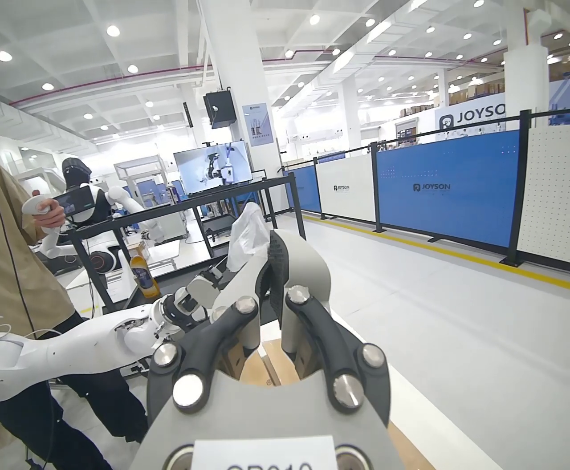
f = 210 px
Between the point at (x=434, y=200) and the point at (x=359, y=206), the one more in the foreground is the point at (x=434, y=200).
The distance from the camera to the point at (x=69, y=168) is 1.43 m.
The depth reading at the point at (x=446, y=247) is 2.16 m.
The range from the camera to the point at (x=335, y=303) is 1.70 m.
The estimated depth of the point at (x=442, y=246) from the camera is 2.20 m.
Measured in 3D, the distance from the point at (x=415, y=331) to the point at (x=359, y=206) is 2.08 m.
